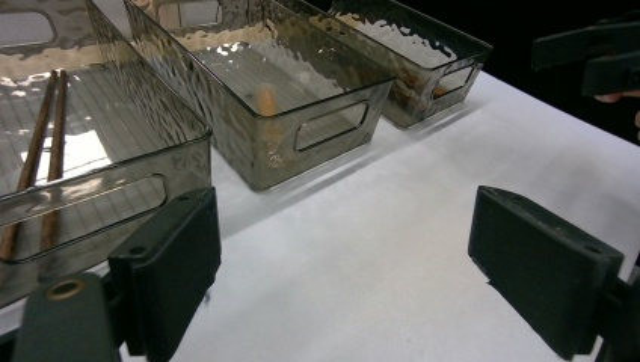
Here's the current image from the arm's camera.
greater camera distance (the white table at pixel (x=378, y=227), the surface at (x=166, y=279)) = white table at pixel (x=378, y=227)
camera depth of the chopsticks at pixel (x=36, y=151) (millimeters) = 260
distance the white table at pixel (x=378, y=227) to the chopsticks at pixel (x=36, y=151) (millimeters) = 282
